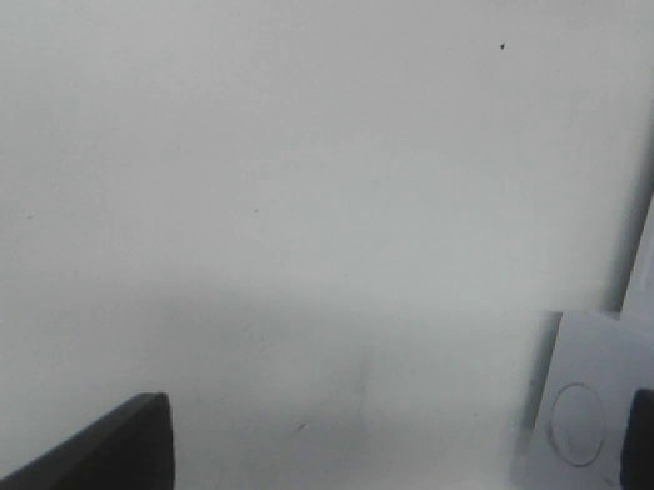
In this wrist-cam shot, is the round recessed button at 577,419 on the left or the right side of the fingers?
For the round recessed button at 577,419, it's right.
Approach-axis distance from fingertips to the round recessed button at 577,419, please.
Something like 138mm.
